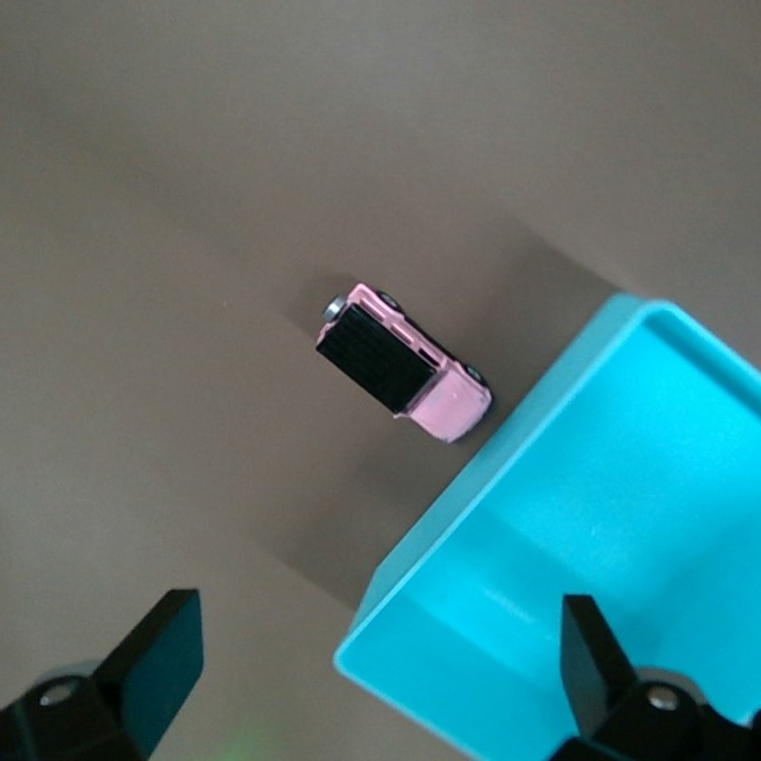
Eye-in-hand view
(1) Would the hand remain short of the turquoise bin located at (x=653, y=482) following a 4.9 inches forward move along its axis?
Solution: yes
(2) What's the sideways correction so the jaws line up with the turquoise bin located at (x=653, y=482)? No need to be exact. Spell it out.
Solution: seven inches to the right
